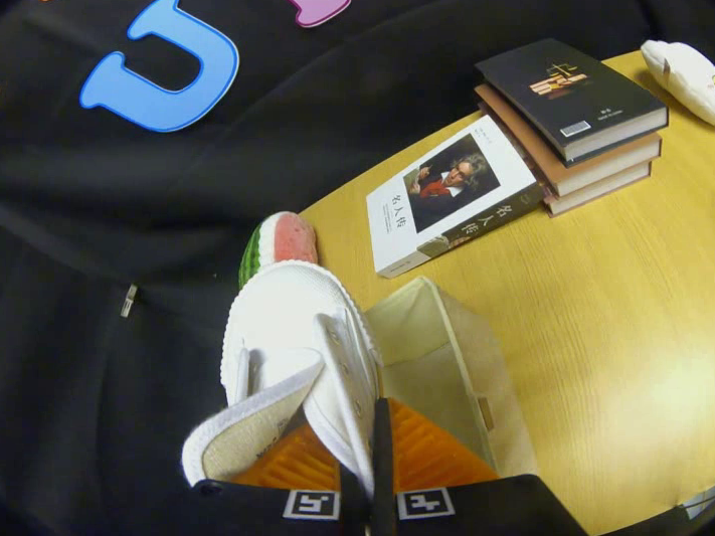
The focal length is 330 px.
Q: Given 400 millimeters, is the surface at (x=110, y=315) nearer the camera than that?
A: no
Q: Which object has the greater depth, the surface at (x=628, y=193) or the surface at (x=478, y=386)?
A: the surface at (x=628, y=193)
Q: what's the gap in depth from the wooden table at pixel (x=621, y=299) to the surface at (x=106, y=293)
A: 560 millimeters
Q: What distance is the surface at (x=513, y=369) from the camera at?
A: 339 millimeters
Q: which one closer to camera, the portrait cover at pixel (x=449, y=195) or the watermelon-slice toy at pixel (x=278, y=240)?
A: the portrait cover
